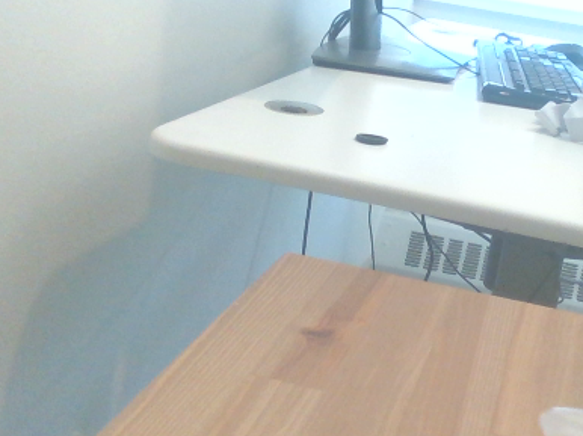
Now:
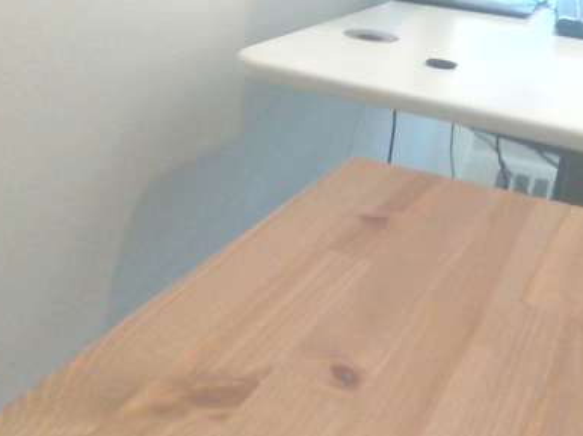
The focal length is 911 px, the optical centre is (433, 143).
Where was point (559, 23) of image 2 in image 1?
[485, 89]
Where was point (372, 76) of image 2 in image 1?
[300, 156]
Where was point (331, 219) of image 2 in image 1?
[271, 337]
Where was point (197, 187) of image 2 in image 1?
[103, 275]
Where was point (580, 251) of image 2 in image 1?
[544, 360]
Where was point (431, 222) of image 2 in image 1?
[381, 333]
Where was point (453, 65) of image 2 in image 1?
[384, 141]
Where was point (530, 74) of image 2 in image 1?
[464, 148]
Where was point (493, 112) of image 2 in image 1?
[432, 194]
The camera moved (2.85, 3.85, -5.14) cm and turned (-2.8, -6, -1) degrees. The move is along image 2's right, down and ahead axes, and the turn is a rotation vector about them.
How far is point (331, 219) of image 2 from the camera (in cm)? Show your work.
In image 1: (271, 337)
Lens distortion: small
With the camera's turn undone = (271, 337) rotated by (2.8, 6, 1) degrees = (366, 287)
Disparity in y = 287 - 219 = 68 px
Pixels from centre = 287 - 143 = 144 px
Depth = (focal length * move down - pixels from centre * move ahead) / disparity = (911 * 3.85 - 144 * (-5.14)) / 68 = (3507.35 - (-740.16)) / 68 = 4247.51 / 68 = 62.5 cm
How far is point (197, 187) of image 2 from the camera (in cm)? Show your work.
In image 1: (103, 275)
Lens distortion: small
With the camera's turn undone = (103, 275) rotated by (2.8, 6, 1) degrees = (207, 222)
Disparity in y = 222 - 187 = 35 px
Pixels from centre = 222 - 143 = 79 px
Depth = (focal length * move down - pixels from centre * move ahead) / disparity = (911 * 3.85 - 79 * (-5.14)) / 35 = (3507.35 - (-406.06)) / 35 = 3913.41 / 35 = 111.8 cm
